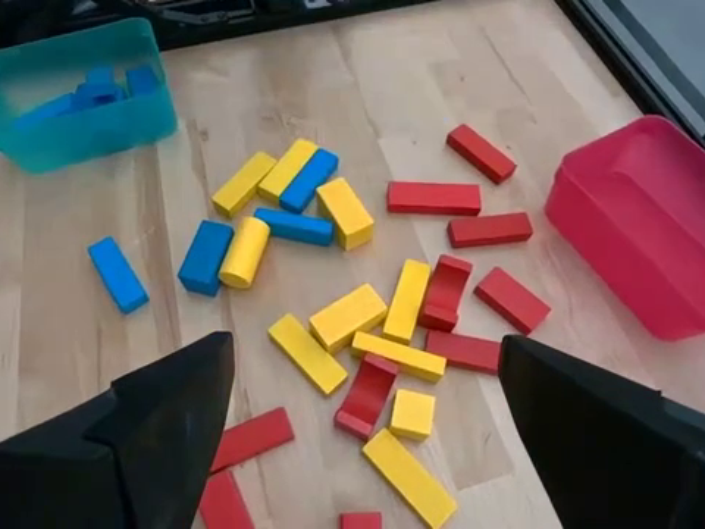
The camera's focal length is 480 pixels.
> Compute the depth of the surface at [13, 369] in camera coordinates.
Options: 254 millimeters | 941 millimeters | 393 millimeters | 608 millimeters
393 millimeters
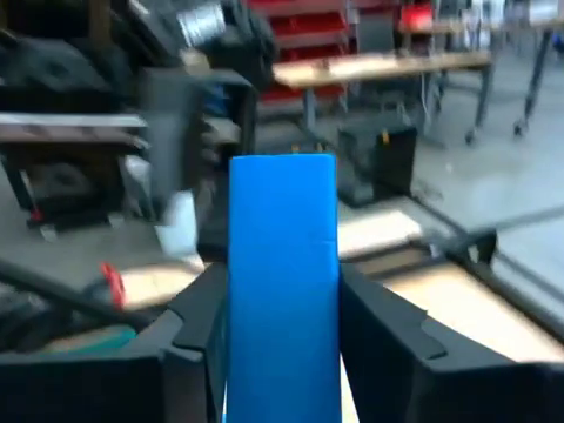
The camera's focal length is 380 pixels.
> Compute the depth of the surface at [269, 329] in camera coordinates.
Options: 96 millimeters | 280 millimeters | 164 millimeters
96 millimeters
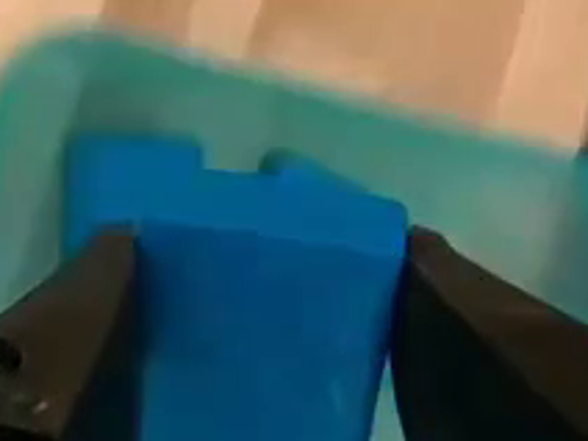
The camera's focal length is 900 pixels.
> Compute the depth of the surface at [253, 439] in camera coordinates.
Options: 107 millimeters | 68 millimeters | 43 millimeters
107 millimeters
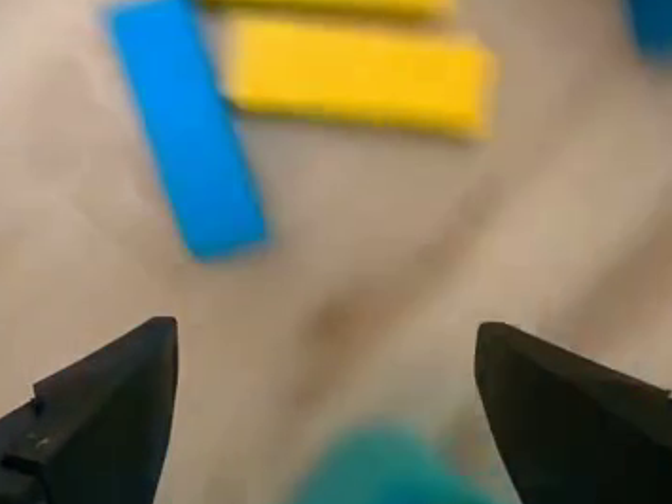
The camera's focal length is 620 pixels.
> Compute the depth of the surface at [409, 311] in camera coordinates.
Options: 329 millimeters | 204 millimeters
204 millimeters
